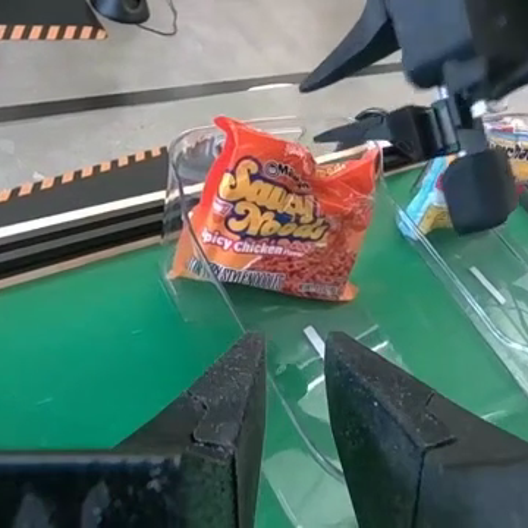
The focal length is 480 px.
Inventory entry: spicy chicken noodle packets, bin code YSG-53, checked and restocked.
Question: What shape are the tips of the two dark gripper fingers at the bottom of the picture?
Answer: Tapered, narrowing toward the tips.

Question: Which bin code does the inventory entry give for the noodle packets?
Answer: The bin code given is YSG-53.

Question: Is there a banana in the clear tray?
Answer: No, there isn't.

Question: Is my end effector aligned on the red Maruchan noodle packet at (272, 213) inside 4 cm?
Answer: yes

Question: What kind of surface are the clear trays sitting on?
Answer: A smooth green surface.

